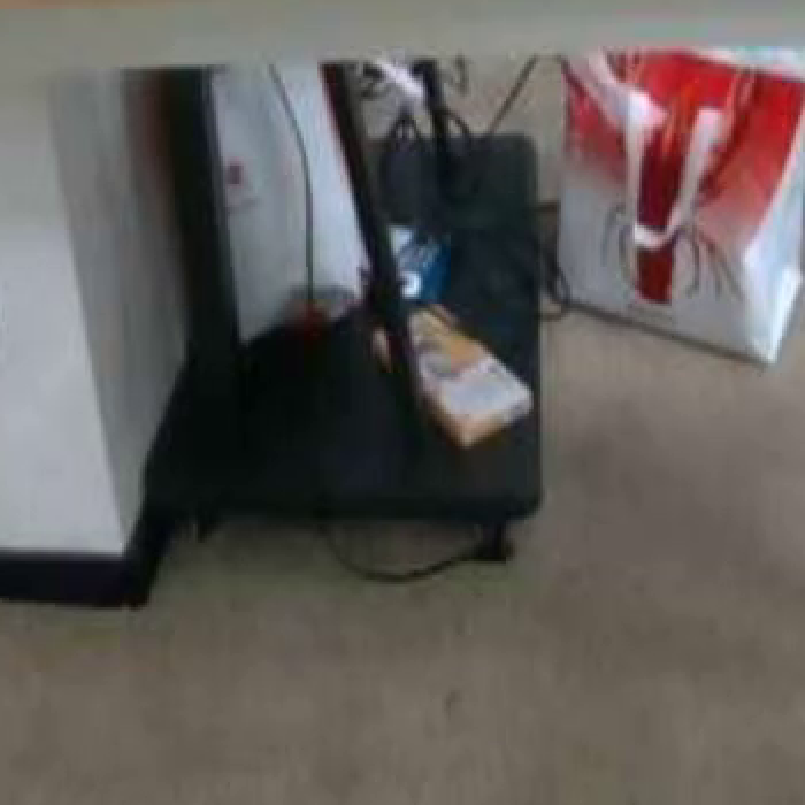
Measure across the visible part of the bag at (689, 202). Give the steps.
True size ≈ 28.5 cm
Edge pixels: (563, 199), (804, 206)
Apparent size = √((804 - 563)² + (206 - 199)²) = 241 px
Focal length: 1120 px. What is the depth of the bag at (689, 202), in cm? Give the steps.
Distance = focal length · true size / apparent size = 1120 · 28.5 / 241 = 132.4 cm
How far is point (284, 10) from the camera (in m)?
0.20
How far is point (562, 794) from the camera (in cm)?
94.2
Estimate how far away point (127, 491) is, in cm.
114.0
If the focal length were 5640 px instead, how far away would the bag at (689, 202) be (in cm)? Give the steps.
Distance = focal length · true size / apparent size = 5640 · 28.5 / 241 = 667.0 cm
